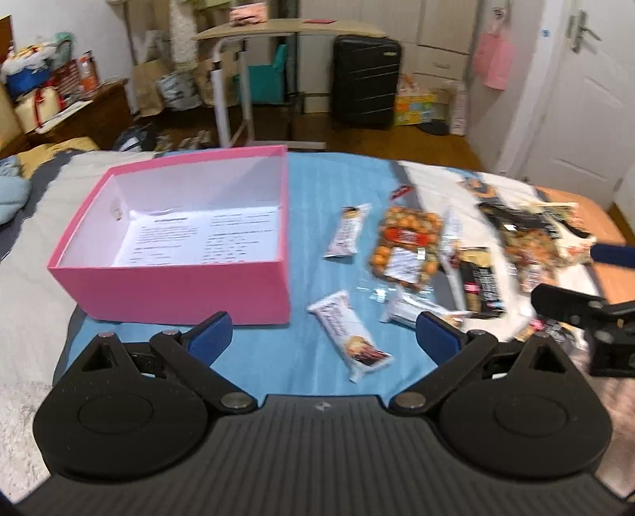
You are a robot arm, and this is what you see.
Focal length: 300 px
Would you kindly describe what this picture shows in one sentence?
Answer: A black gripper with blue-tipped fingers is in front of a bed where an open pink box with a printed sheet of paper inside sits beside several packaged snacks, with a desk, a black suitcase and a white door in the background.
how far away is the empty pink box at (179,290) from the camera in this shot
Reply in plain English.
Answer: It's about 26.1 cm away.
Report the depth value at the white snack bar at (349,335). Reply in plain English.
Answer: Somewhere near 29.2 cm.
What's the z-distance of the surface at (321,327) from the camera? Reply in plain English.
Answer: Looks like 32.6 cm.
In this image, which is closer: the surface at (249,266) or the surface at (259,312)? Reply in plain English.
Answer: That would be the surface at (249,266).
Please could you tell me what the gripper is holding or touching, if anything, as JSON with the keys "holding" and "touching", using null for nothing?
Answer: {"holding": null, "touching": null}
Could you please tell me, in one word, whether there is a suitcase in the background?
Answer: Yes
